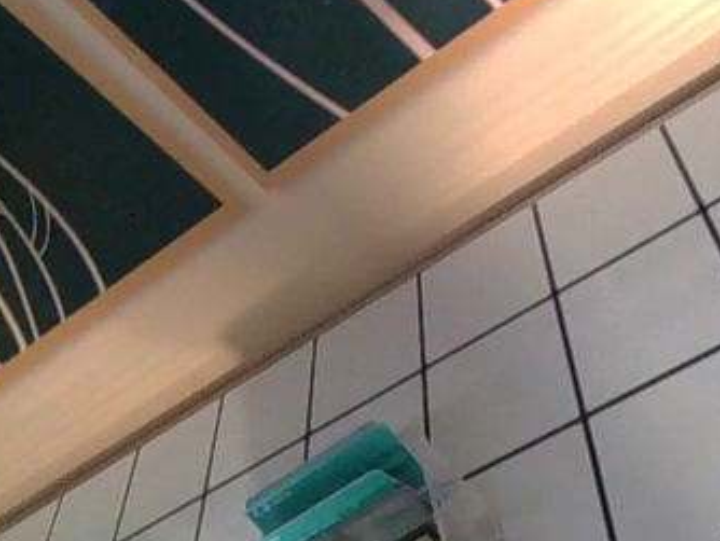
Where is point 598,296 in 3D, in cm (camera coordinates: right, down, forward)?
(13.7, 1.5, 47.8)

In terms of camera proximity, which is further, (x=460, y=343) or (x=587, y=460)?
(x=460, y=343)

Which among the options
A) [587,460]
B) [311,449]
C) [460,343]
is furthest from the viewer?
[311,449]

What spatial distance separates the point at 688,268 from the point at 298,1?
11.47 inches

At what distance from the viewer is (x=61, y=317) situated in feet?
2.343

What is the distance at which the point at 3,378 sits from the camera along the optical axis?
75.6 cm

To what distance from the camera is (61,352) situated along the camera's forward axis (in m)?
0.735

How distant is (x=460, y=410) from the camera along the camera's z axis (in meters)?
0.498

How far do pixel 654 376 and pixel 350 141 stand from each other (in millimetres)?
286

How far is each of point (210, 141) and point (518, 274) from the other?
233 mm

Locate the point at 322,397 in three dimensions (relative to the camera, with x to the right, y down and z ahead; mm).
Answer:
(-25, 90, 605)

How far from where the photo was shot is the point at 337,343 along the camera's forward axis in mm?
636

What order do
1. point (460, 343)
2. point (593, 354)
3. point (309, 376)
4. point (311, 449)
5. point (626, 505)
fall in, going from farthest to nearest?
point (309, 376) > point (311, 449) > point (460, 343) > point (593, 354) > point (626, 505)

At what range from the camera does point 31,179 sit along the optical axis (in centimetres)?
63.8

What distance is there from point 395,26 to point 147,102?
173mm

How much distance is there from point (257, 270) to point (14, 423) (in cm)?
28.3

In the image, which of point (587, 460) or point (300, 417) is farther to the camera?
point (300, 417)

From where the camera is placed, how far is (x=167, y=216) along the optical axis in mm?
651

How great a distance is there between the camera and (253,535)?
55.6 centimetres

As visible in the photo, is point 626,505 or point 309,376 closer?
point 626,505

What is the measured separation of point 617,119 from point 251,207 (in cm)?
27.1

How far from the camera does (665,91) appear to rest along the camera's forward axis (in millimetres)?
569

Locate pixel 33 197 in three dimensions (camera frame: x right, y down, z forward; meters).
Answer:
(-0.229, -0.051, 0.647)
